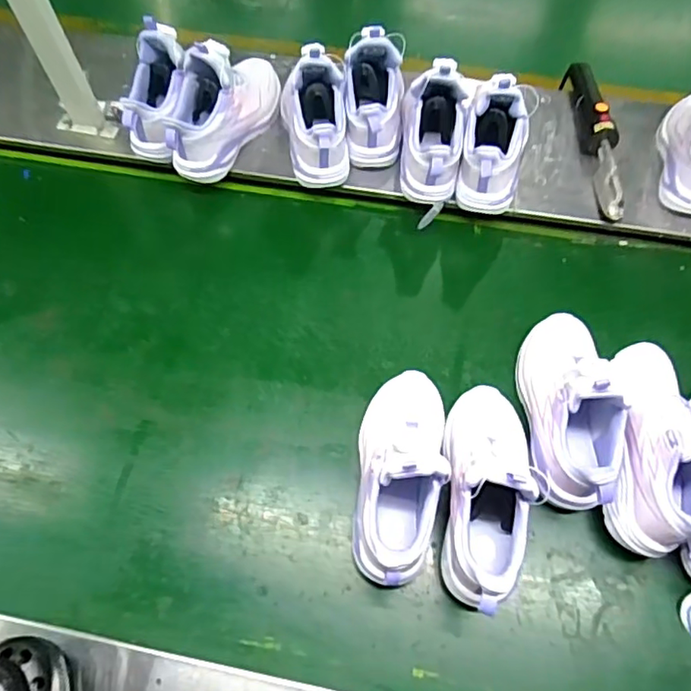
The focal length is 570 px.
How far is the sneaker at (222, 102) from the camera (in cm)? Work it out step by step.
Opposite edges: (223, 44), (181, 177)
Actual span across the line of sight ≈ 18.2 cm
Span in pixels = sqrt((223 - 181)^2 + (177 - 44)^2) = 139 px
Depth = focal length * actual span / span in pixels = 570 * 18.2 / 139 = 74.6 cm
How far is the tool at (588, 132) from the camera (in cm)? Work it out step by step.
Opposite edges: (572, 63), (622, 217)
Actual span across the line of sight ≈ 22.1 cm
Span in pixels = sqrt((622 - 572)^2 + (217 - 63)^2) = 162 px
Depth = focal length * actual span / span in pixels = 570 * 22.1 / 162 = 77.8 cm
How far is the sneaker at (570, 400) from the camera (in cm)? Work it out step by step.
Opposite edges: (550, 314), (594, 508)
Actual span across the line of sight ≈ 20.7 cm
Span in pixels = sqrt((594 - 550)^2 + (508 - 314)^2) = 199 px
Depth = focal length * actual span / span in pixels = 570 * 20.7 / 199 = 59.3 cm
